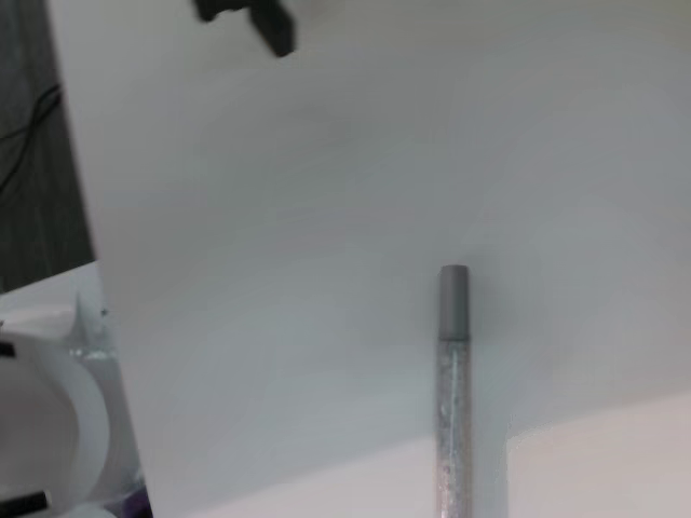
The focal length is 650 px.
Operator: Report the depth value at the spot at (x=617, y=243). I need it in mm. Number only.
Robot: 290
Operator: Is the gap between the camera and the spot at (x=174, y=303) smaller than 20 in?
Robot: yes
